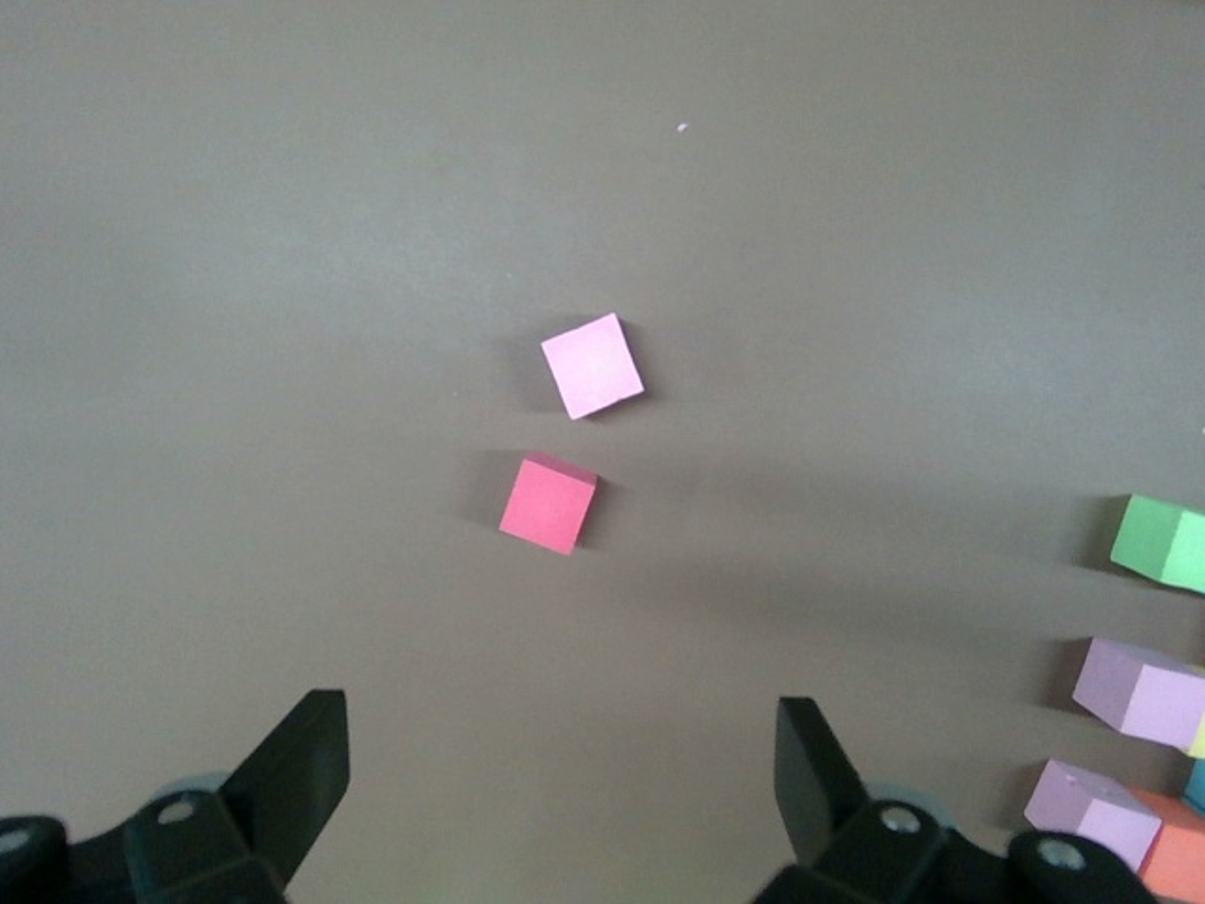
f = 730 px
**In the picture, would the pink block seen at x=592, y=362 be moved right or left to get to the green block seen at x=1160, y=537?**
right

**Is the pink block seen at x=592, y=362 too wide to grasp if the fingers open to 3 cm? Reply YES or NO.**
YES

**If you use the purple block seen at x=1081, y=801 as a reference, is the pink block seen at x=592, y=362 on the left or the right in the photo?**
left

**To reach the pink block seen at x=592, y=362, which way would the red block seen at x=1173, y=867 need to slide across the image, right or left?**
left

**To put the red block seen at x=1173, y=867 at the green block seen at x=1160, y=537, which way in the frame must it move? Answer with up or down.**
up

**If the robot picked up the green block seen at x=1160, y=537, which way would it have to carry it in the image to reach the pink block seen at x=592, y=362, down or up?**
up

